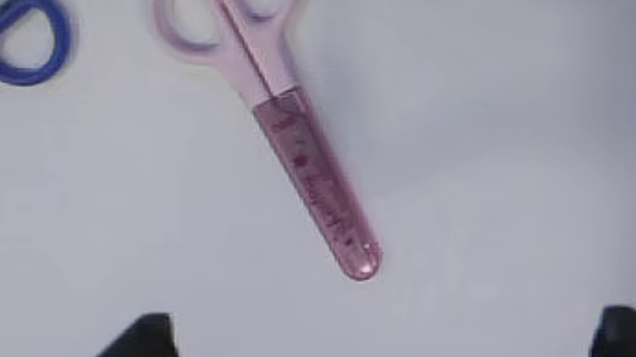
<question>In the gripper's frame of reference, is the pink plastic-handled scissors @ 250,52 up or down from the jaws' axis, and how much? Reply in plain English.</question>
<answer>The TCP, moving up or down in the tool frame to center on the pink plastic-handled scissors @ 250,52, needs to go 0.9 inches down.</answer>
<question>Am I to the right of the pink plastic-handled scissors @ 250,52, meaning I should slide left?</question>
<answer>yes</answer>
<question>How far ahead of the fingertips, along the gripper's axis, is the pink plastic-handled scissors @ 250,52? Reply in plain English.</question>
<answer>The remaining forward travel before the fingers are even with the pink plastic-handled scissors @ 250,52 is 7.4 inches.</answer>
